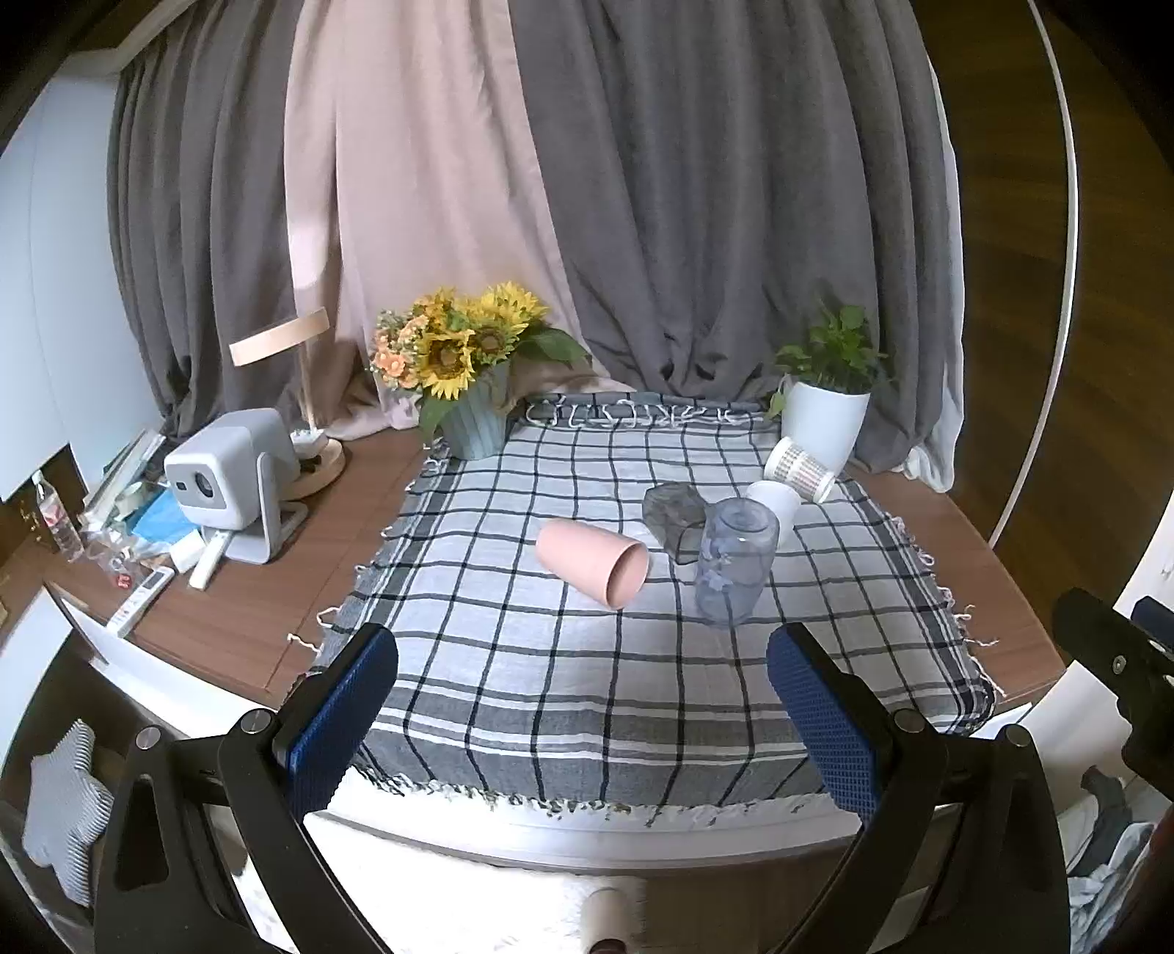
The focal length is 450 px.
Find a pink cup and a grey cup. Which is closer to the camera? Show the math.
Pink cup: pixel (592, 560), depth ≈ 43.2 cm
Grey cup: pixel (675, 514), depth ≈ 50.0 cm
Comparison: 43.2 < 50.0
Closer to the camera: pink cup
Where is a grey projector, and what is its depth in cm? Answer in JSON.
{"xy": [232, 478], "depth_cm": 43.7}
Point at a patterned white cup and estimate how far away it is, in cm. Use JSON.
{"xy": [799, 468], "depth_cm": 58.4}
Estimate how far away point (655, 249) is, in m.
0.64
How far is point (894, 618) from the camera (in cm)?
40.4
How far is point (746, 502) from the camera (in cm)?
38.1
